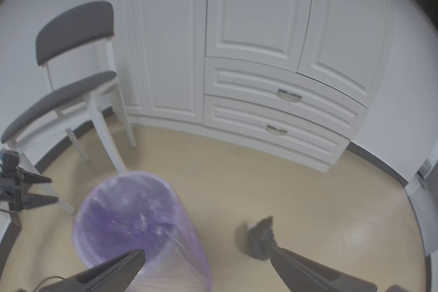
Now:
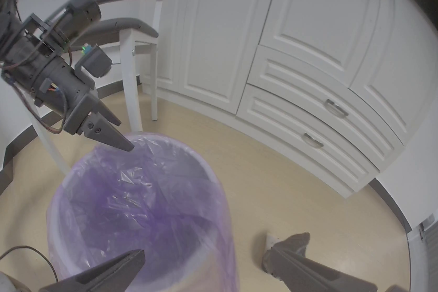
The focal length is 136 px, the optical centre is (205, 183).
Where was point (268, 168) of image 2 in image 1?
[241, 165]
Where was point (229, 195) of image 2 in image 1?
[208, 198]
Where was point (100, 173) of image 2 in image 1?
[97, 207]
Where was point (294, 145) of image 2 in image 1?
[261, 138]
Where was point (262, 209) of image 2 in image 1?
[239, 203]
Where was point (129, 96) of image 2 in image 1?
[104, 142]
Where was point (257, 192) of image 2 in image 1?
[233, 189]
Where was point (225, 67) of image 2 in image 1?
[182, 85]
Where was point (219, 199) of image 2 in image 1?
[177, 207]
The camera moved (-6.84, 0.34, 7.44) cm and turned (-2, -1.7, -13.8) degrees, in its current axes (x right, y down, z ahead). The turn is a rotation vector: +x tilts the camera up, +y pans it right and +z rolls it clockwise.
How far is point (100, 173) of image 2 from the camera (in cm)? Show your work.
In image 1: (97, 207)
Lens distortion: too large to triangulate
Depth: about 19.3 cm
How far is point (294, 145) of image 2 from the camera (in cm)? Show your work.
In image 1: (261, 138)
Lens distortion: too large to triangulate
Depth: about 59.5 cm
